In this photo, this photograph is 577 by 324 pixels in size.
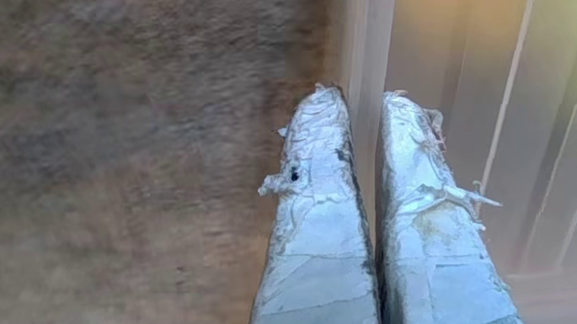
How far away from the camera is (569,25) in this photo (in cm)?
20.6

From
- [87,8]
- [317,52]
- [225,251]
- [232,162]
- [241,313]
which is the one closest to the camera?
[87,8]

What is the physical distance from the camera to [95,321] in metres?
0.318

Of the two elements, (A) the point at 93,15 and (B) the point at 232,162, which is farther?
(B) the point at 232,162

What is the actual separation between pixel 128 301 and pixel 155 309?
1.6cm

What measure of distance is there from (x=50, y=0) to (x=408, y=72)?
13.7 centimetres

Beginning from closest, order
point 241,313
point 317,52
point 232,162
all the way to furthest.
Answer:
point 317,52 → point 232,162 → point 241,313

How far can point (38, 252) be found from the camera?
0.278 metres

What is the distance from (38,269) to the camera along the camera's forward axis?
28.6 centimetres

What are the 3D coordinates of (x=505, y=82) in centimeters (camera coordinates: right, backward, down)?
(9.1, -22.0, -3.3)

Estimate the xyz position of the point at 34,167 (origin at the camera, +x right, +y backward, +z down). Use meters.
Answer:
(-0.113, -0.245, 0.002)

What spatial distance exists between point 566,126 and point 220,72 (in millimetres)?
155

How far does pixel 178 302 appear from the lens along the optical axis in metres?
0.314

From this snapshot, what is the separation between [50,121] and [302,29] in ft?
0.368

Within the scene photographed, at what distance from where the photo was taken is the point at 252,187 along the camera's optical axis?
10.41 inches

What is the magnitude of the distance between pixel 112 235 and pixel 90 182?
3.5cm

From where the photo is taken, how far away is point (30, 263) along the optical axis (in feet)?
0.928

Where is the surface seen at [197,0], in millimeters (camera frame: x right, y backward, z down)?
(-34, -203, -61)

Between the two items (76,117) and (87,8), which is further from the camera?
(76,117)

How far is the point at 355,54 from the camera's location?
0.208 m

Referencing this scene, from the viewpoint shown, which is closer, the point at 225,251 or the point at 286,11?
the point at 286,11

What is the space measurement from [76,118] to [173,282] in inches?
4.48

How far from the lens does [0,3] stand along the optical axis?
0.647ft
